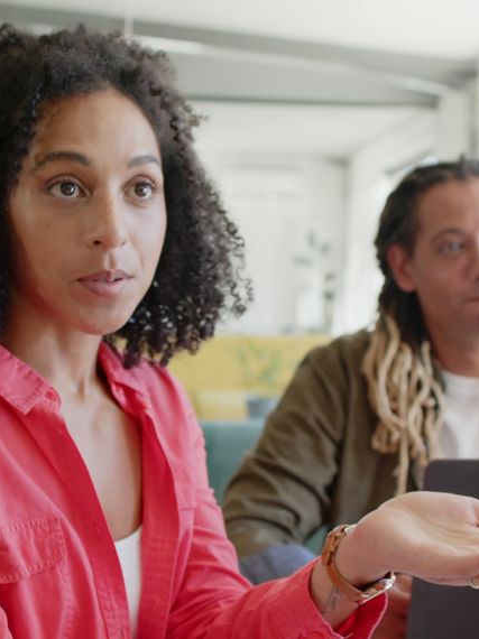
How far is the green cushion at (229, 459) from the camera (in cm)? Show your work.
Endpoints: (220, 421), (220, 504)
True size ≈ 22.4 cm
Apparent size = 504 − 421 = 83 px
Focal length ≈ 980 px
Depth = focal length × true size / apparent size = 980 × 22.4 / 83 = 264.5 cm
